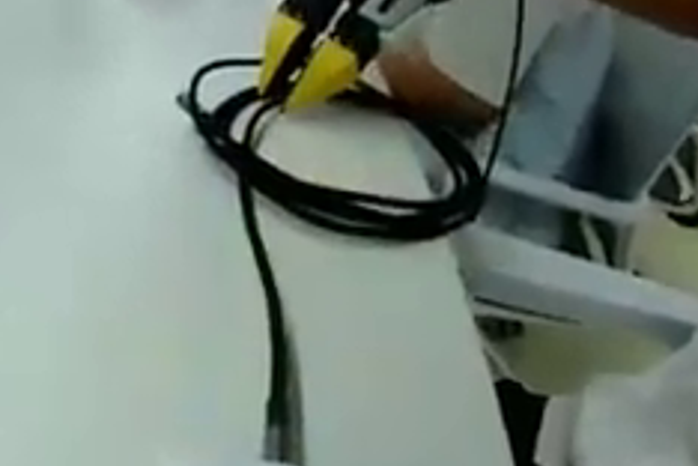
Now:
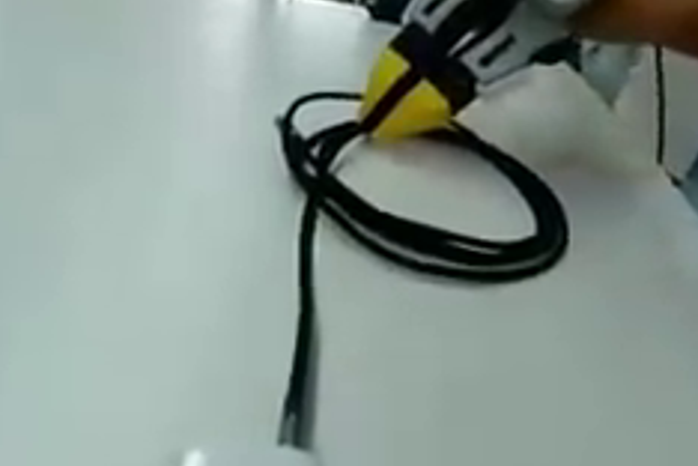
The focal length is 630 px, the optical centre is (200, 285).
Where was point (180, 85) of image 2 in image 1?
out of view
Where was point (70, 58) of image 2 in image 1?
out of view
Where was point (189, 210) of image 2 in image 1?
out of view
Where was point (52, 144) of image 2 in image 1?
out of view
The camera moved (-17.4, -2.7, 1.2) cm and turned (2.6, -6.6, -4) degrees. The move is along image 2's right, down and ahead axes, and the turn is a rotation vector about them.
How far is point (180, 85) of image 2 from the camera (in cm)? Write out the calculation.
Same point in image 1: out of view, so can't triangulate
Depth ≈ 40.9 cm
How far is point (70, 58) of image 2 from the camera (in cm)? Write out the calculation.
Same point in image 1: out of view, so can't triangulate
Depth ≈ 44.9 cm
